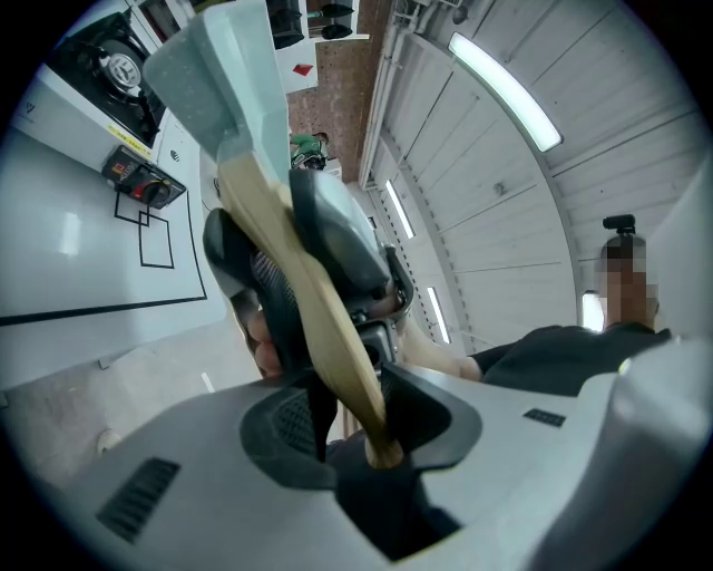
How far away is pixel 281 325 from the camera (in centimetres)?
9.6

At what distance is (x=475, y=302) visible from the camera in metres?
2.194

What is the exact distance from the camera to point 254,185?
6.7cm

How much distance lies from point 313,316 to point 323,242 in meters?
0.035

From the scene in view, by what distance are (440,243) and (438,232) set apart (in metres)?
0.183

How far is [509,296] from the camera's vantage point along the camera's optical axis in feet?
5.084

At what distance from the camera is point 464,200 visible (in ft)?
5.664

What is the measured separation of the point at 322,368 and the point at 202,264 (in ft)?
1.162

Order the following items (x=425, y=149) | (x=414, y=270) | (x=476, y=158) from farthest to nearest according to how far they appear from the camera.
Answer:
(x=414, y=270), (x=425, y=149), (x=476, y=158)

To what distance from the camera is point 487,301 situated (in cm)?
193.7

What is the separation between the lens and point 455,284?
2.499 meters

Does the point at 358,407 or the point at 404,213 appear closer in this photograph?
the point at 358,407

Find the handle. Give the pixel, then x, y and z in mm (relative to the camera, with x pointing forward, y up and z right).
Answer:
(313,301), at (77, -8, -20)

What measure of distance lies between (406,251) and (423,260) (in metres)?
0.701

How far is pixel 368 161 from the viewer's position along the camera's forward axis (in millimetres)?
2991

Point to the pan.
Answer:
(217,77)

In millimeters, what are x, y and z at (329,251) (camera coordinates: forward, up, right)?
(79, 16, -13)

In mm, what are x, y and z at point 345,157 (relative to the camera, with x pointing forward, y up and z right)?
(3112, 2721, -234)
